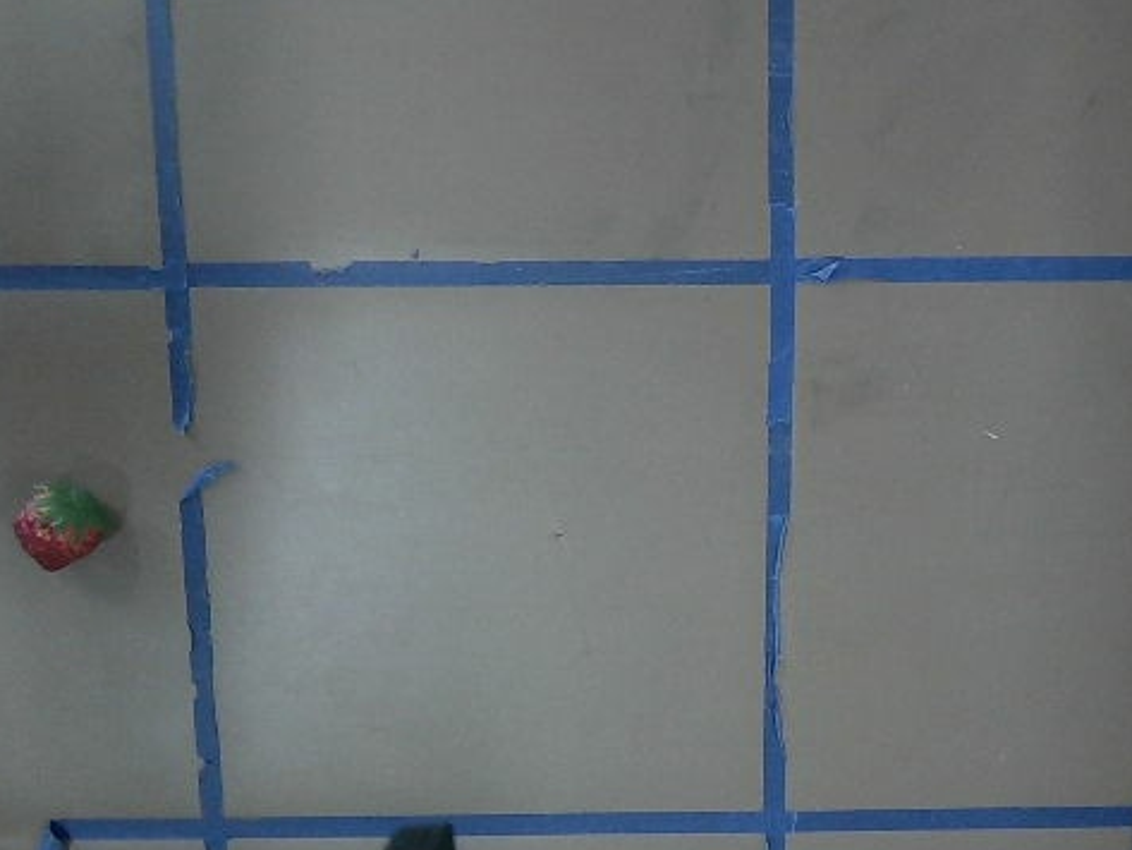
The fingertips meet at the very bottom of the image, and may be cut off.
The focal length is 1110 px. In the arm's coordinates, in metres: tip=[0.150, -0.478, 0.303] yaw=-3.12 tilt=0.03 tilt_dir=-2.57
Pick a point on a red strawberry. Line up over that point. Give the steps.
Red strawberry: at (61, 525)
Where the gripper would land: (723, 517)
Error right in the image ≈ -0.260 m
Error up in the image ≈ 0.009 m
Image right, in the arm's axes = (cos(yaw), sin(yaw)) = (cos(-3.12), sin(-3.12)) = (-1.000, -0.022)
Image up, in the arm's axes = (-sin(yaw), cos(yaw)) = (0.022, -1.000)
Move = error right × image right + error up × image up = -0.260 × (-1.000, -0.022) + 0.009 × (0.022, -1.000) = (0.260, -0.003) m
New position = tip + move = (0.150, -0.478) + (0.260, -0.003) = (0.410, -0.481) m
Length of the move = √(0.260² + (-0.003)²) = 0.260 m
Already lined up (within 0.02 m)? 0.260 ≥ 0.02, so no
